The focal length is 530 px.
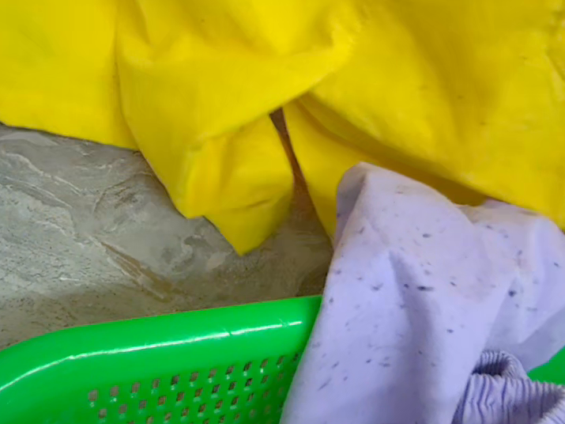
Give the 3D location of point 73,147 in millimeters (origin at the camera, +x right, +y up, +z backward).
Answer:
(-132, 37, -347)

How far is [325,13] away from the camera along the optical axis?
0.852 feet

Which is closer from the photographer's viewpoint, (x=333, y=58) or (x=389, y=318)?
(x=389, y=318)

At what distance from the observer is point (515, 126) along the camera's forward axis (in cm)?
24.1

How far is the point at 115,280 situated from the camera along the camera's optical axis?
30.1 cm

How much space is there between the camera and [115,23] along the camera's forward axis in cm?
30.7

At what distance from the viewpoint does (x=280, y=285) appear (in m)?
0.333

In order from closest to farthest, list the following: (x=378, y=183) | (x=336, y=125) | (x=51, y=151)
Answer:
(x=378, y=183) → (x=336, y=125) → (x=51, y=151)

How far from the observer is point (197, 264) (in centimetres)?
32.2

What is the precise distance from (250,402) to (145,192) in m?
0.163

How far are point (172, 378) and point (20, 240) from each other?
15.0cm

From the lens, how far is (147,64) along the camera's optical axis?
29.2cm

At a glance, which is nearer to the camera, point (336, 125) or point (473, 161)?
point (473, 161)

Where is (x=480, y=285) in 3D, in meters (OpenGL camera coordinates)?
(0.081, -0.029, -0.211)

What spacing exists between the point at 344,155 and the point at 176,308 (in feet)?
0.409

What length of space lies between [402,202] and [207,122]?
4.36 inches

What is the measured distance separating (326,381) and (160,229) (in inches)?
6.34

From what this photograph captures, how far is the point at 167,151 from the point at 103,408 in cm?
14.7

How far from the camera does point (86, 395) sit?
0.185 metres

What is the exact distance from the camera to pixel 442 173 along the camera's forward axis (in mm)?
268

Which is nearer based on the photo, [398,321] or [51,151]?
[398,321]

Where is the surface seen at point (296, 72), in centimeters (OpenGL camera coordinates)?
(0.7, 6.3, -26.3)

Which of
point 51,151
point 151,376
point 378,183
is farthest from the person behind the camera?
point 51,151
